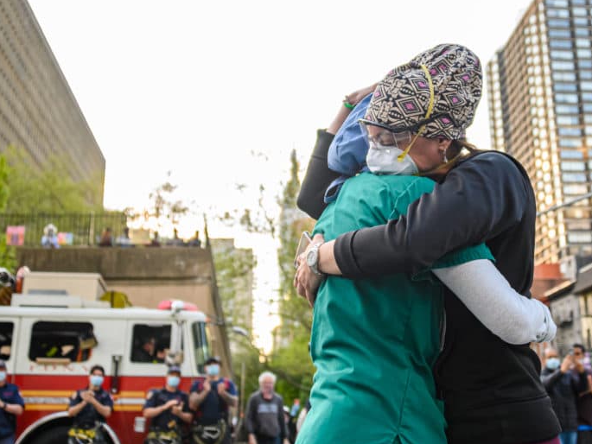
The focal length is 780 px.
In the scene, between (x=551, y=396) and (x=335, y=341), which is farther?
(x=551, y=396)

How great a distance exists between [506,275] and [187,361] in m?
10.7

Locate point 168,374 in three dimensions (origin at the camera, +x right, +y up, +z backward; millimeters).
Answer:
(-1964, -2348, -12033)

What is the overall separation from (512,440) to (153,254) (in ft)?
85.5

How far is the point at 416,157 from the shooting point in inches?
82.0

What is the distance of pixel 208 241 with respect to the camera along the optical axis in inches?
1121

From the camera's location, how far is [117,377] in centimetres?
1208

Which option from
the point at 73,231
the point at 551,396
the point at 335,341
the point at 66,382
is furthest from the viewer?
the point at 73,231

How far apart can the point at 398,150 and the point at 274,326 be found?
3193 centimetres

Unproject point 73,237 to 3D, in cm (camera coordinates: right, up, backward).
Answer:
(-884, -64, -3148)

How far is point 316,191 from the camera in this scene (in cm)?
246

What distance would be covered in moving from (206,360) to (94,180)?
3569cm

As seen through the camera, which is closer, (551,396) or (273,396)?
(551,396)

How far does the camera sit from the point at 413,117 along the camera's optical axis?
2.03 metres

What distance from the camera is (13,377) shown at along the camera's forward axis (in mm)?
11912

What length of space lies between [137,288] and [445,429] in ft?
84.8

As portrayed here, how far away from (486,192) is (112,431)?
10875 millimetres

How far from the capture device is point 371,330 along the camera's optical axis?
73.4 inches

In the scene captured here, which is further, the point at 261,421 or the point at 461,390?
the point at 261,421

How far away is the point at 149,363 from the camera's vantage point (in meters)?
12.3

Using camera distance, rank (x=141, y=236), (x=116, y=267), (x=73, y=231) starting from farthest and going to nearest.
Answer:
(x=141, y=236) > (x=73, y=231) > (x=116, y=267)

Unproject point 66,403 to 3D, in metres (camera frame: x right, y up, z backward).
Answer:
(-3.46, -2.75, -11.86)

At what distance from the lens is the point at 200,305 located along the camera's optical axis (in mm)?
26578
